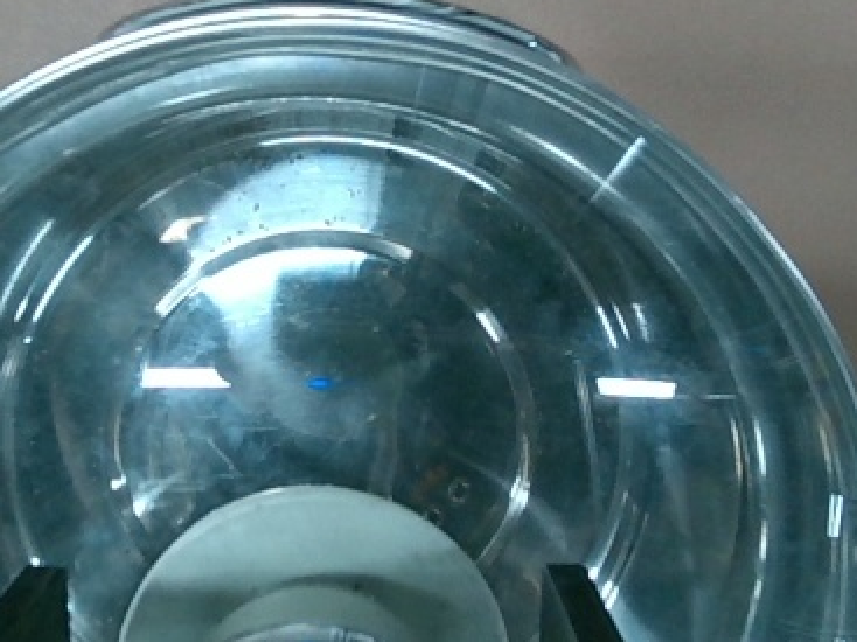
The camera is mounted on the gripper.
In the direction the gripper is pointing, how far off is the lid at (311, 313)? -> 3.8 cm.
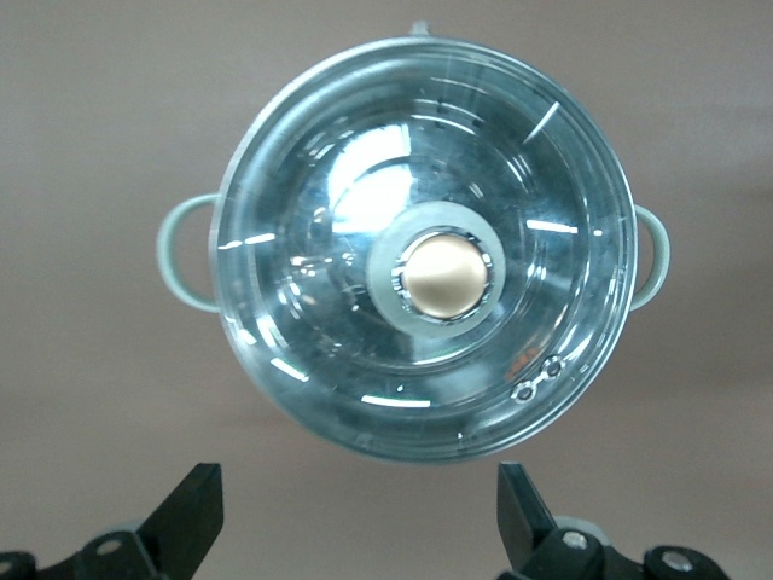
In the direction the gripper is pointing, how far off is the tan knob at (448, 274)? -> 5.3 cm.
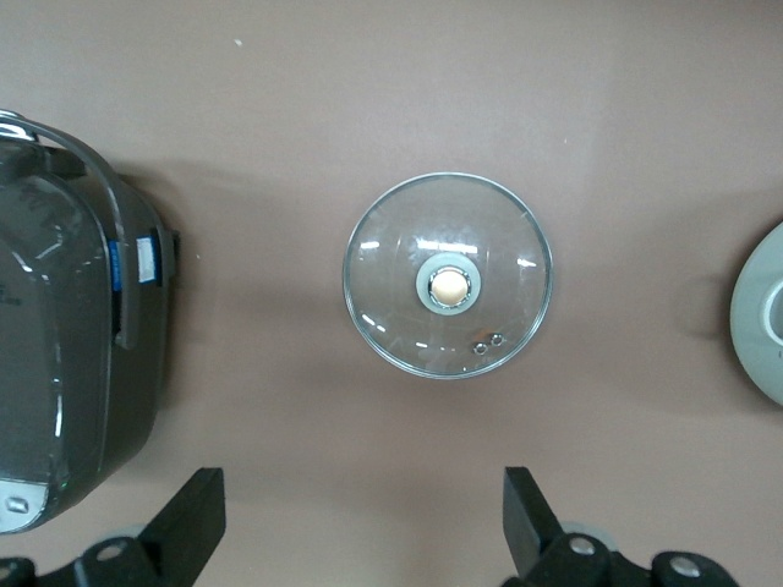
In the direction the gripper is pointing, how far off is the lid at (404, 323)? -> 40.2 cm.
